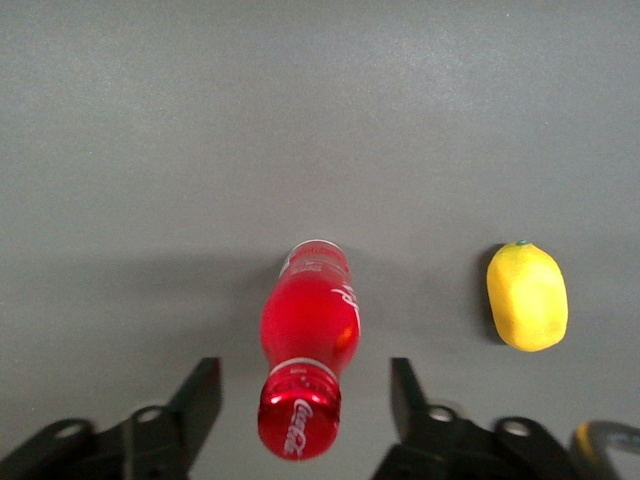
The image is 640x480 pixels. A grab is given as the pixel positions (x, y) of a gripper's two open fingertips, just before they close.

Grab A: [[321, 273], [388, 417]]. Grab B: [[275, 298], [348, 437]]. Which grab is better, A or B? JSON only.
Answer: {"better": "B", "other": "slips"}

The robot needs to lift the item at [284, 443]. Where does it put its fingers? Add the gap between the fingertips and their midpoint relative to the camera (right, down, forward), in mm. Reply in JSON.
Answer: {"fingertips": [[242, 347], [368, 357]], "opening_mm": 48, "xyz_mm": [-7, 42, 146]}

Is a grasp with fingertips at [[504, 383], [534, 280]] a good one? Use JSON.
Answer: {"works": false, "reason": "finger_hits_object"}

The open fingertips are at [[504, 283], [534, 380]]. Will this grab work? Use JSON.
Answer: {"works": false, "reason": "finger_hits_object"}

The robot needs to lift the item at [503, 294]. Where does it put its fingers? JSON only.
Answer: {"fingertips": [[480, 328], [558, 261]]}

